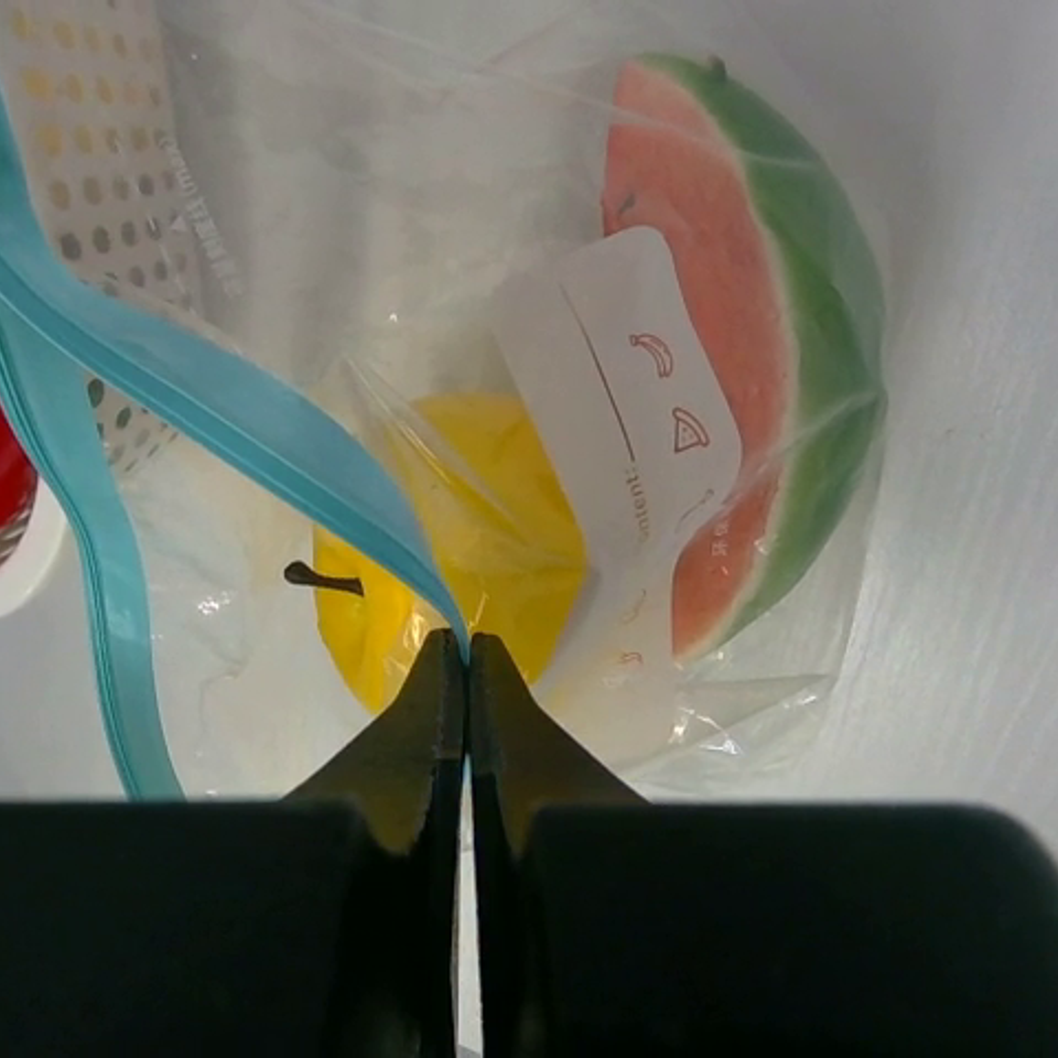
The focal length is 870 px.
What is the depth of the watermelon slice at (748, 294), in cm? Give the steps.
Actual size ~ 12.9 cm
Endpoints: (710, 63), (796, 582)
Apparent size = sqrt((796 - 710)**2 + (582 - 63)**2) = 526 px
Depth = focal length * actual size / apparent size = 870 * 12.9 / 526 = 21.3 cm
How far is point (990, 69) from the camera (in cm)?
17.9
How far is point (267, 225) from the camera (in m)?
0.256
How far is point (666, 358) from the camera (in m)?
0.199
